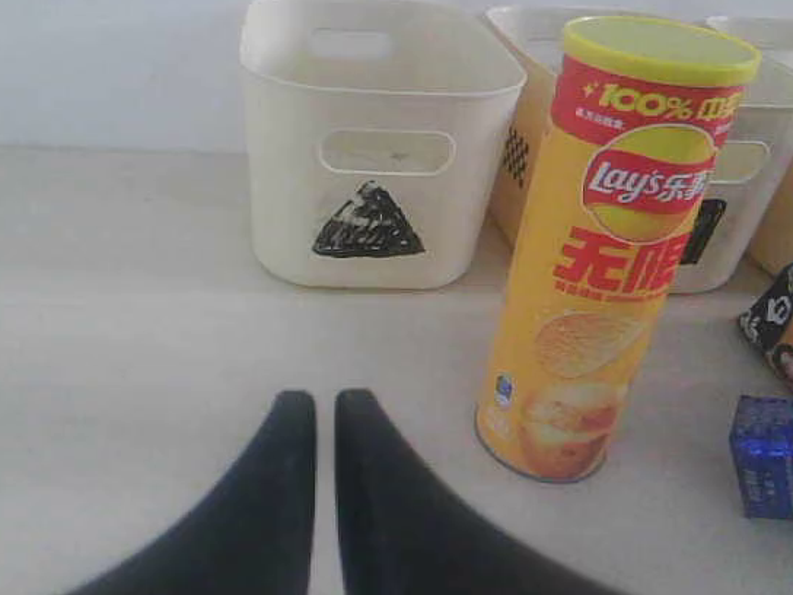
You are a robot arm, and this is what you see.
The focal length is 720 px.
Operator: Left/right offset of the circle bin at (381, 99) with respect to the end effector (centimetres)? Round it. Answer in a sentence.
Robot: The arm's lateral step to align the jaws with the circle bin at (381, 99) is 3cm to the right.
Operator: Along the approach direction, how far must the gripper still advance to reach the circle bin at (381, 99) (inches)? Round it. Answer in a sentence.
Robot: Looking down the gripper's axis, the fingertips are behind the circle bin at (381, 99) by 12in.
